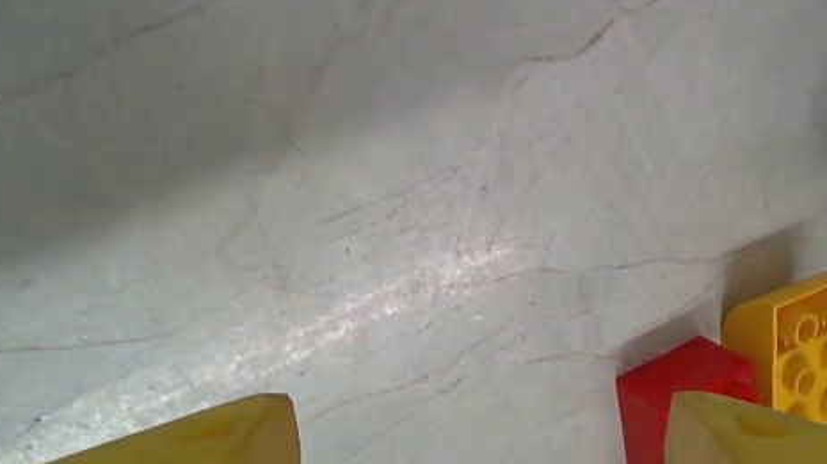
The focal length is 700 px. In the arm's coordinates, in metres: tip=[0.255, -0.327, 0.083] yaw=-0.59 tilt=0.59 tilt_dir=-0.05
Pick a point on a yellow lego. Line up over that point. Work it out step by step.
Yellow lego: at (797, 352)
Spot straight below the gripper: (332, 294)
Offset right in the picture ≈ 0.126 m
Offset up in the picture ≈ -0.034 m
Picture right, in the arm's axes = (cos(yaw), sin(yaw)) = (cos(-0.59), sin(-0.59)) = (0.831, -0.556)
Picture up, in the arm's axes = (-sin(yaw), cos(yaw)) = (0.556, 0.831)
Move = offset right * picture right + offset up * picture up = 0.126 * (0.831, -0.556) + (-0.034) * (0.556, 0.831) = (0.086, -0.098) m
New position = tip + move = (0.255, -0.327) + (0.086, -0.098) = (0.341, -0.425) m
Distance to move = sqrt(0.086^2 + (-0.098)^2) = 0.130 m
Lined up before the move (within 0.02 m)? 0.130 >= 0.02, so no
